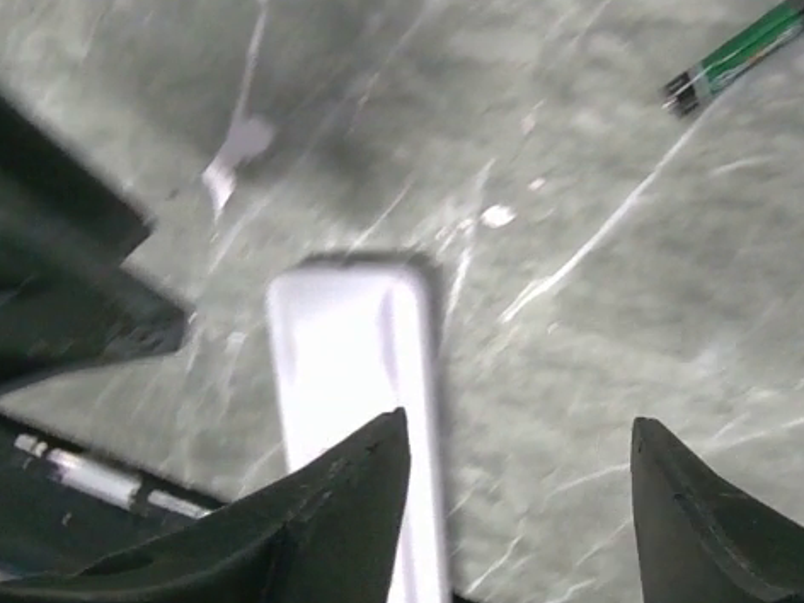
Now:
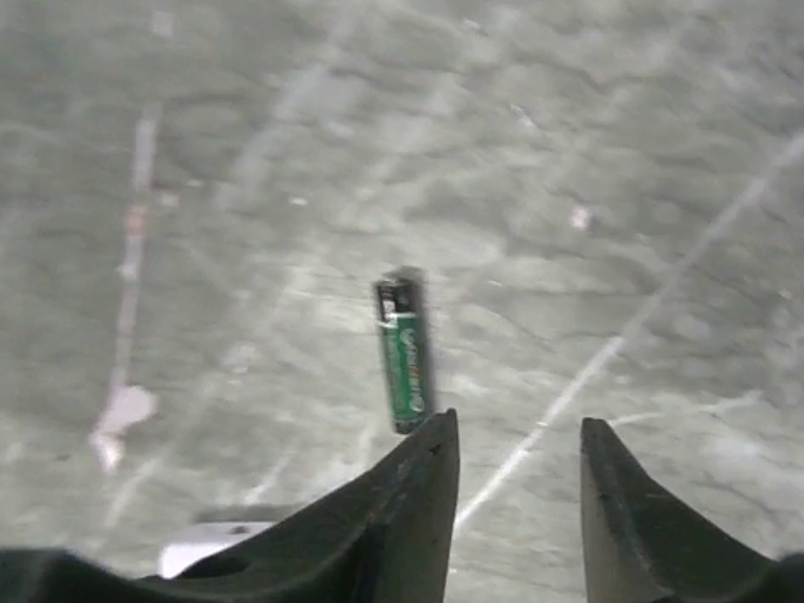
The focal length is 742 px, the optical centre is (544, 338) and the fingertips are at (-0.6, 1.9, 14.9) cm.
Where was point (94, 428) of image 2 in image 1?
[210, 161]
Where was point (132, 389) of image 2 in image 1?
[252, 119]
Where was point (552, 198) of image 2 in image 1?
out of view
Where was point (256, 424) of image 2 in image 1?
[372, 161]
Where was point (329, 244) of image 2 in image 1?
out of view
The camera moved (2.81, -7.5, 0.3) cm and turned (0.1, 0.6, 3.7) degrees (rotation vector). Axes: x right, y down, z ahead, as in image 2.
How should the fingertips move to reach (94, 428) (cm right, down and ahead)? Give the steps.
In image 1: (210, 161)
Lens distortion: small
Corrected for the turn = (210, 161) rotated by (-0.1, -0.6, -3.7) degrees = (190, 184)
Disparity in y = 184 - 428 = -244 px
Pixels from centre = 184 - 338 = -154 px
Depth = (focal length * move down - pixels from centre * move ahead) / disparity = (742 * (-7.5) - (-154) * 0.3) / (-244) = (-5565 - (-46.2)) / (-244) = -5518.8 / (-244) = 22.6 cm
Right of the camera ~ -13.9 cm
Down from the camera ~ 2.8 cm
Offset = (right, down, depth) - fingertips = (-13.9, 2.8, 22.6) - (-0.6, 1.9, 14.9) = (-13.3, 0.9, 7.7) cm
Between the fingers? no
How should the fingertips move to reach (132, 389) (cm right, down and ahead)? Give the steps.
In image 1: (252, 119)
Lens distortion: small
Corrected for the turn = (252, 119) rotated by (-0.1, -0.6, -3.7) degrees = (230, 139)
Disparity in y = 139 - 389 = -250 px
Pixels from centre = 139 - 338 = -199 px
Depth = (focal length * move down - pixels from centre * move ahead) / disparity = (742 * (-7.5) - (-199) * 0.3) / (-250) = (-5565 - (-59.7)) / (-250) = -5505.3 / (-250) = 22.0 cm
Right of the camera ~ -12.4 cm
Down from the camera ~ 1.5 cm
Offset = (right, down, depth) - fingertips = (-12.4, 1.5, 22.0) - (-0.6, 1.9, 14.9) = (-11.8, -0.4, 7.1) cm
Between the fingers? no
